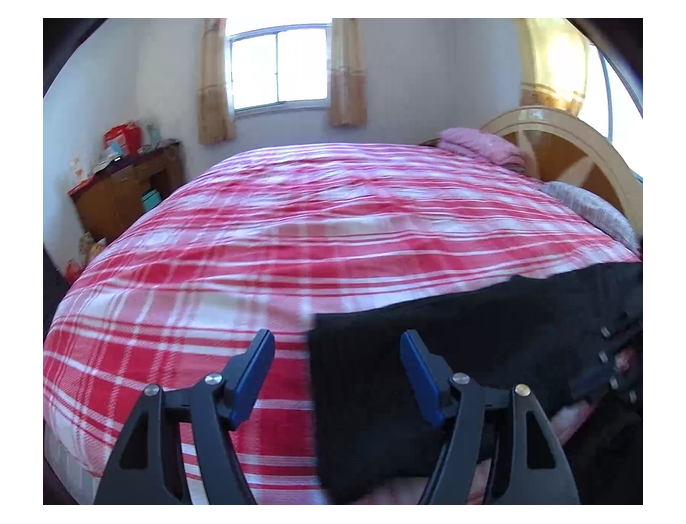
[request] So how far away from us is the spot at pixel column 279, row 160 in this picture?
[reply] 789mm.
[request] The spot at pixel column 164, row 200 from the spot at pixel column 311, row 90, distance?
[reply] 1991mm.
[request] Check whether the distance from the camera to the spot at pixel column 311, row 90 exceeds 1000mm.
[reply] Yes.
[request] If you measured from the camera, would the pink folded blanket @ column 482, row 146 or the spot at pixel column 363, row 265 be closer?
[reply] The spot at pixel column 363, row 265.
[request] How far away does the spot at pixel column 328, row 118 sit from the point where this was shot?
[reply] 1777mm.
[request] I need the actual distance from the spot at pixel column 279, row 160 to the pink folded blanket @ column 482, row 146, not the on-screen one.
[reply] 1141mm.
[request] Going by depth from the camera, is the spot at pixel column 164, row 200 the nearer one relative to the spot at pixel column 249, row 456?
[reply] No.
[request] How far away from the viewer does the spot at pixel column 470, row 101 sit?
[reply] 1370mm.
